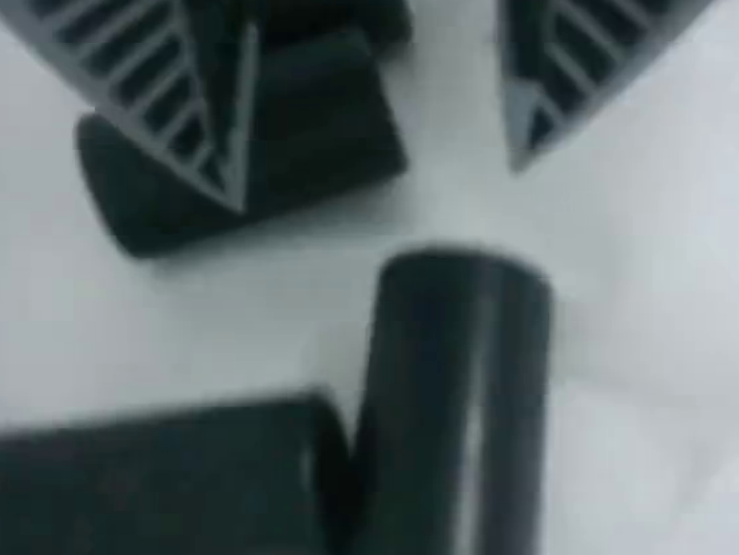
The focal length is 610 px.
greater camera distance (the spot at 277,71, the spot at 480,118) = The spot at 480,118.
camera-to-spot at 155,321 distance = 15.3 cm.
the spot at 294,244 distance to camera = 14.8 cm.
